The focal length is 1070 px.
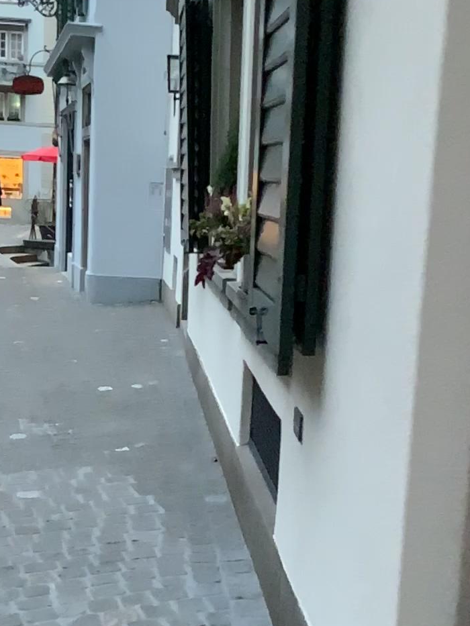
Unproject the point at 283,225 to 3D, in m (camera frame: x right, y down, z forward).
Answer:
(0.11, -0.20, 2.43)

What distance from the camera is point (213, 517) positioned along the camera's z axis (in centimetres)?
396

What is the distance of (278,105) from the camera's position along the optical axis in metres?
2.48

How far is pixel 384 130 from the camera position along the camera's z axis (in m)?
2.01

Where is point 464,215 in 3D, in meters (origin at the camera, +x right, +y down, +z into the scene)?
(0.35, -0.15, 1.61)

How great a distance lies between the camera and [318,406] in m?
2.46

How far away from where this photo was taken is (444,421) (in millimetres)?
1673

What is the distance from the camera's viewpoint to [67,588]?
10.8ft

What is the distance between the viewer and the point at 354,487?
2.08m

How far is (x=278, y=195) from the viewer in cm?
247

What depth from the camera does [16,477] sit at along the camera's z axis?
443cm
